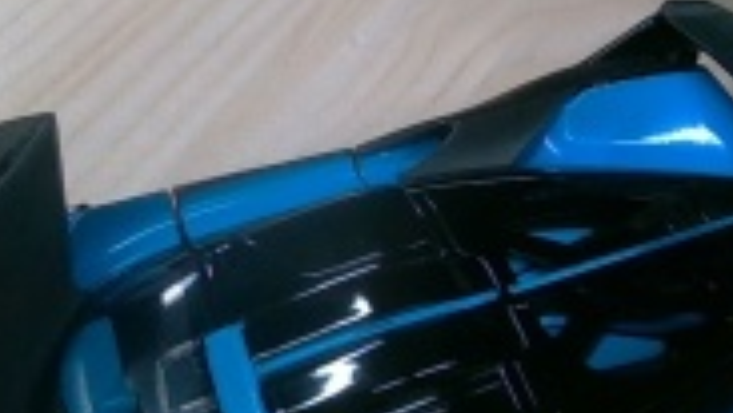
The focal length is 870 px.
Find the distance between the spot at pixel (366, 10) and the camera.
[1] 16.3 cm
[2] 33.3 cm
[1] 16.3 cm
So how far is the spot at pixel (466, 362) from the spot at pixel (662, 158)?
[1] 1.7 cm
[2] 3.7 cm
[2] 3.7 cm
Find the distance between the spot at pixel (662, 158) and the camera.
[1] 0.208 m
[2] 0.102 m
[2] 0.102 m
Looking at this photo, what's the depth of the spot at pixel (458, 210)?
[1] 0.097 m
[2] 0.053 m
[1] 0.097 m
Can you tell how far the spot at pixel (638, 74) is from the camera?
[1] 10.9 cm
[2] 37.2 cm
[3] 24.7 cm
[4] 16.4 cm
[1] 10.9 cm
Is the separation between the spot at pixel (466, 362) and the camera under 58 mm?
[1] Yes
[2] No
[2] No
